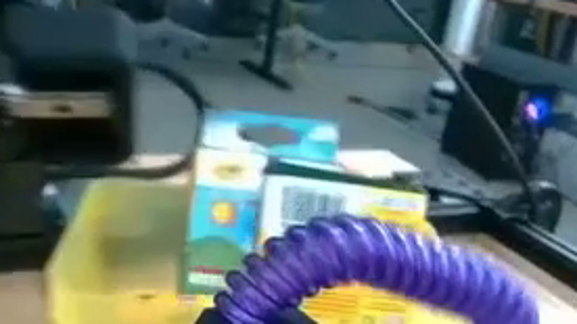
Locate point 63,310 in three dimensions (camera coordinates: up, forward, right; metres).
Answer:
(-0.060, 0.263, -0.091)

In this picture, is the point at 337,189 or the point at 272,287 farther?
the point at 337,189

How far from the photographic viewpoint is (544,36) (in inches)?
140.73

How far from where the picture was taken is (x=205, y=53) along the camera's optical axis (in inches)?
179.84

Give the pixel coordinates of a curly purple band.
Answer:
[398, 287]

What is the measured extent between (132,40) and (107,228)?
18.5 centimetres

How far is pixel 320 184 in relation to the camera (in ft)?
0.960

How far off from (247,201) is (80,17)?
0.540 feet

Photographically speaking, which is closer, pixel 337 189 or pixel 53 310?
pixel 53 310

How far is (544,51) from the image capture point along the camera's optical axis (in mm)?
3570

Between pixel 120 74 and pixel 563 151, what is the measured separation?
355.1 centimetres

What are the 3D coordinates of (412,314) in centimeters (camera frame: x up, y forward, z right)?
(-6.6, 29.6, 5.2)

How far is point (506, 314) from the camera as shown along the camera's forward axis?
0.342 feet

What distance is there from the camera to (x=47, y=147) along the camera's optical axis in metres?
0.227

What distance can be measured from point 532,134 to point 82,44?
133.87 inches

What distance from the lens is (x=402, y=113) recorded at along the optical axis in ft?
13.412

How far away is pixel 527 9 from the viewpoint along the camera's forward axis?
3518mm

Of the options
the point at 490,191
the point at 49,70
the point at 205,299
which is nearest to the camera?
the point at 49,70
